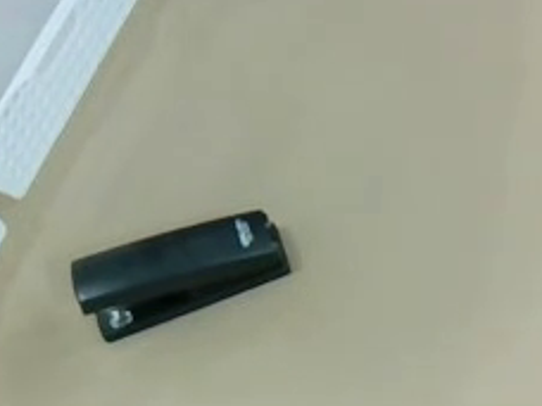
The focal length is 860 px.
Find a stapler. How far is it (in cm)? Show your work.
Location: (179, 274)
Edges: (81, 305), (282, 238)
Size in the image = √((282 − 81)² + (305 − 238)²) = 212 px
Actual size ≈ 11.5 cm
Depth = focal length × actual size / size in the image = 860 × 11.5 / 212 = 46.7 cm
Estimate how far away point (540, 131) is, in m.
0.46
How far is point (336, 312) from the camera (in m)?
0.47
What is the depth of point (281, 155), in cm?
51.9
